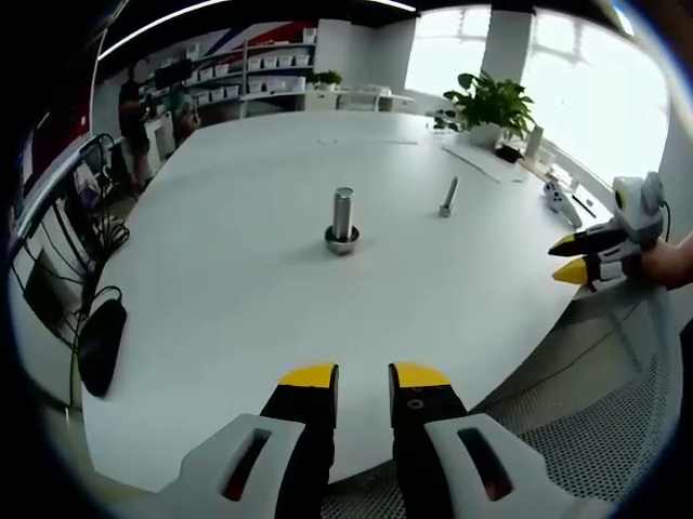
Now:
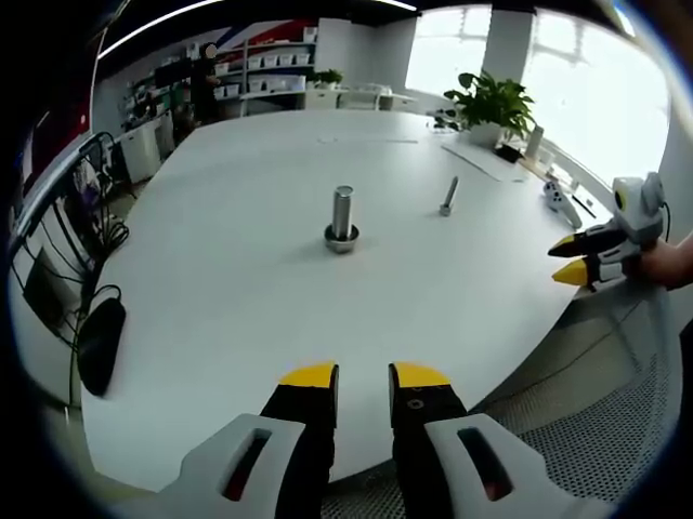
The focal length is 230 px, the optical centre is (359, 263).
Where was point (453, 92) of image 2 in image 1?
[452, 93]
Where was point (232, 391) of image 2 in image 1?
[232, 392]
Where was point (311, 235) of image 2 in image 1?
[311, 236]
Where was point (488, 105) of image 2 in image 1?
[488, 105]
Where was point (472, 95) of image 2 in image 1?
[472, 96]
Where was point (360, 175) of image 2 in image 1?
[360, 176]
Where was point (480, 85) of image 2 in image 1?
[479, 86]
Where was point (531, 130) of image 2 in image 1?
[530, 130]
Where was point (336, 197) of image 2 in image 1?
[336, 198]
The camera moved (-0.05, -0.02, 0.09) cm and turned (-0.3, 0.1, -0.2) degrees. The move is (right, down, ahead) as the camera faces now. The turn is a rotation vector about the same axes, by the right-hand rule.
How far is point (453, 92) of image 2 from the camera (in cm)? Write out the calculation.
In image 1: (452, 93)
Lens distortion: too large to triangulate
Estimated depth ≈ 68.0 cm
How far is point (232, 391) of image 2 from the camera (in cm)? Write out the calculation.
In image 1: (232, 392)
Lens distortion: too large to triangulate
Estimated depth ≈ 13.2 cm
